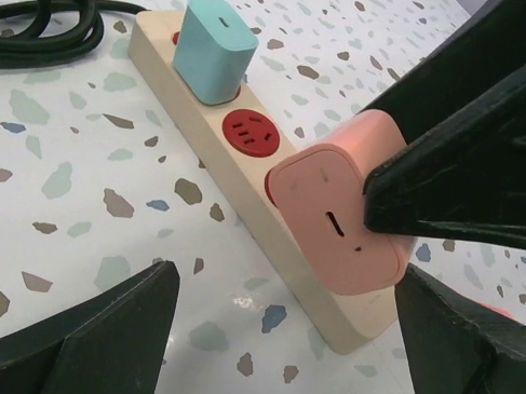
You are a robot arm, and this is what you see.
**Question:** Would a 70 mm advance of the TCP along its approach vector fall short of the teal plug at (216,48)?
**Answer:** Yes

**Question:** Looking at the image, how far left or right of the fingertips is the pink square adapter at (317,184)? Use millimeters. A rough figure will do. Just the number. Positive means right.
**Answer:** +10

**Question:** Is the teal plug at (216,48) to the gripper's left or to its right?
**Answer:** left

**Question:** Lateral shift needed to align the end effector with the beige power strip at (348,321)? Use millimeters. A rough figure will do. Just the number. Count right as positive.
**Answer:** +29

**Question:** What is the forward (approach-axis) distance from the jaw tips to the beige power strip at (348,321)? Use millimeters. A rough figure will do. Just the number.
**Answer:** 19

